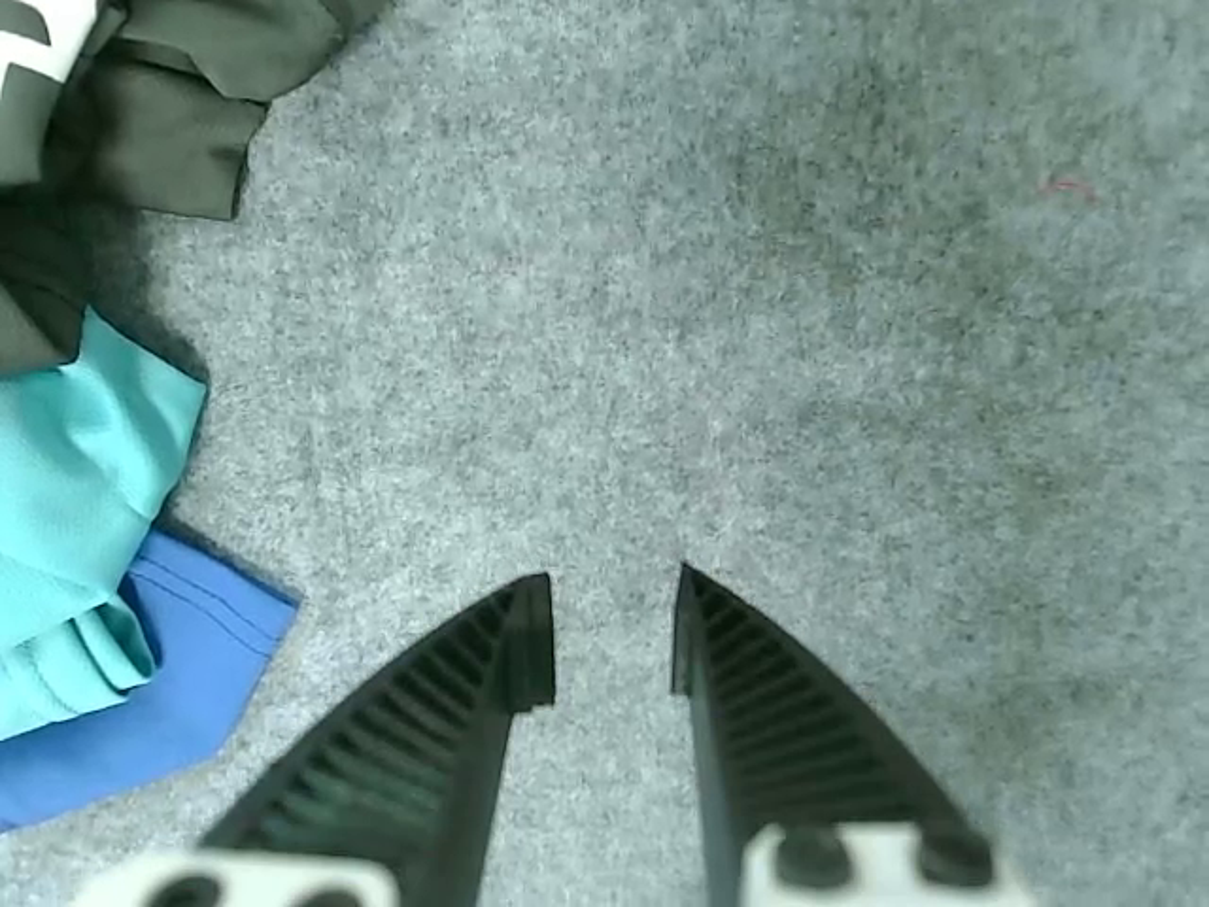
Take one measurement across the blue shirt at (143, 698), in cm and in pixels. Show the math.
Physical size ≈ 8.5 cm
Endpoints: (62, 813), (235, 570)
Size in pixels = √((235 − 62)² + (813 − 570)²) = 298 px
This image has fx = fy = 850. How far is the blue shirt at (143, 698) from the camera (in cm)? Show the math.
Distance from the camera = focal length × physical size / size in pixels = 850 × 8.5 / 298 = 24.2 cm
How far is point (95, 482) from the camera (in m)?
0.213
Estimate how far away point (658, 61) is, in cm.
20.6
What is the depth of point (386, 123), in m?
0.211
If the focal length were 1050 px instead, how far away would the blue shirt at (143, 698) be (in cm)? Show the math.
Distance from the camera = focal length × physical size / size in pixels = 1050 × 8.5 / 298 = 29.9 cm
